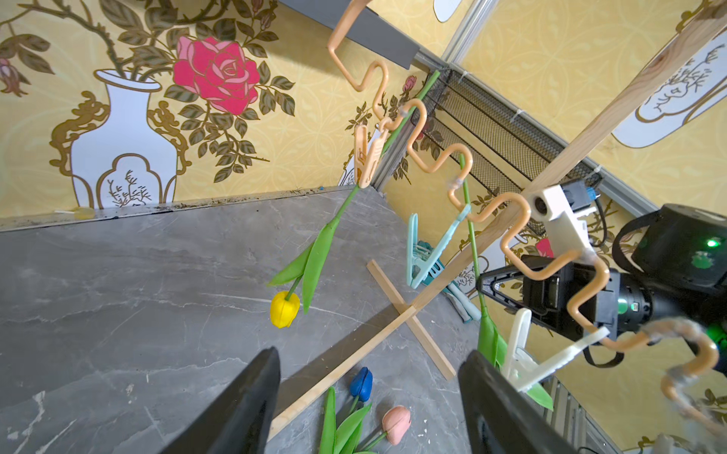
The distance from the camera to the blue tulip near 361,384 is 381 mm.
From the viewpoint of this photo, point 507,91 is 642 mm away.
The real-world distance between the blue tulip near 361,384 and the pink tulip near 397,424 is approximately 72 mm.
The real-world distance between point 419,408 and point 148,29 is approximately 649 mm.
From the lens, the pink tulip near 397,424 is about 369 mm away.
